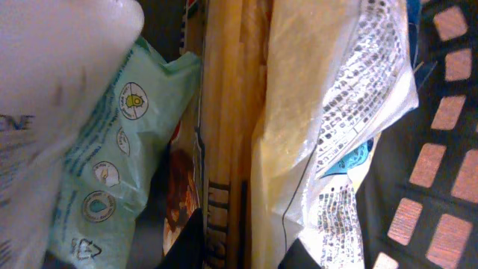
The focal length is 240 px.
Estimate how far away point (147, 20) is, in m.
0.121
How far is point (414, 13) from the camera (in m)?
0.136
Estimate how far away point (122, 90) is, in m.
0.092
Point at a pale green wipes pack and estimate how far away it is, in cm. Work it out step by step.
Location: (112, 158)
Edge pixels: (78, 138), (155, 169)
Size in pixels = sqrt((155 - 78)^2 + (169 - 138)^2) = 83 px
Real size ≈ 3.3 cm
Distance from the camera = focal length * real size / size in pixels = 240 * 3.3 / 83 = 9.5 cm
